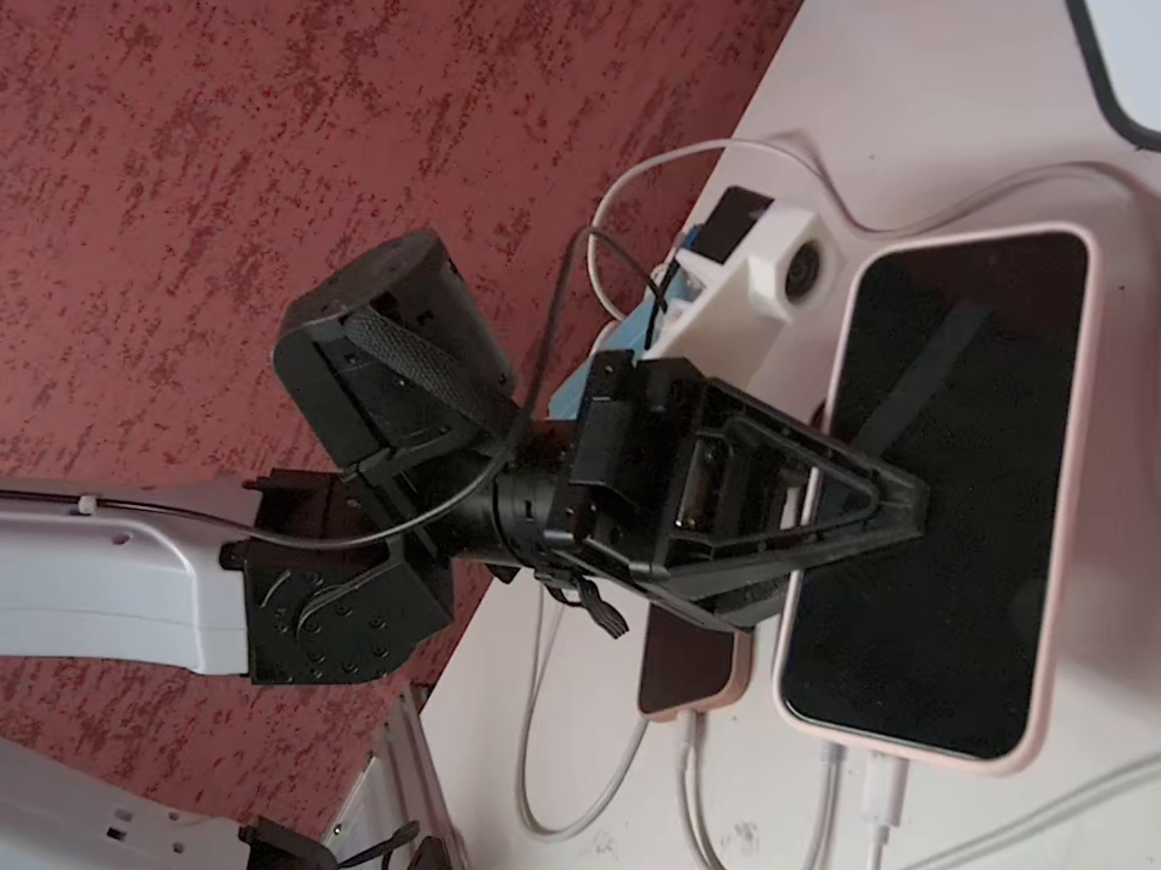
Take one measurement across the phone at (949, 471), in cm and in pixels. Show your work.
Physical span ≈ 15.0 cm
Opposite edges: (899, 758), (992, 228)
Span in the image = √((992 − 899)² + (758 − 228)²) = 538 px
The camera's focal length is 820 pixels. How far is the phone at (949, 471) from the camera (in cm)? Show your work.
Distance = focal length × physical span / span in the image = 820 × 15.0 / 538 = 22.9 cm
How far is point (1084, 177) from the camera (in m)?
0.357
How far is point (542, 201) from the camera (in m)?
0.712
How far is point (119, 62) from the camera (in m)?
0.566
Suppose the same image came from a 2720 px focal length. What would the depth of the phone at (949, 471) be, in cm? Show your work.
Distance = focal length × physical span / span in the image = 2720 × 15.0 / 538 = 75.8 cm
